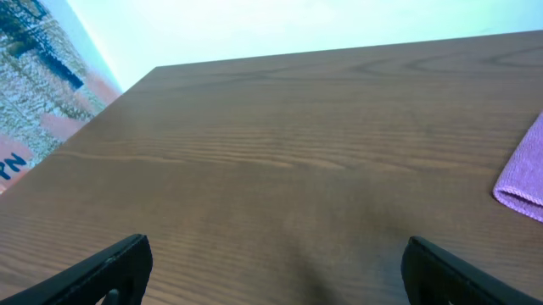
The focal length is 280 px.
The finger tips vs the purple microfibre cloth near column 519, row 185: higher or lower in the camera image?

lower

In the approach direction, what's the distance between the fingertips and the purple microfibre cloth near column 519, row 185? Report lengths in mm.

about 142 millimetres

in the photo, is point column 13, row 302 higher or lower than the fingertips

lower

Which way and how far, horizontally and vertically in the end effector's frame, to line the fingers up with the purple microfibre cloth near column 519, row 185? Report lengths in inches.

8.9 inches right and 2.6 inches down

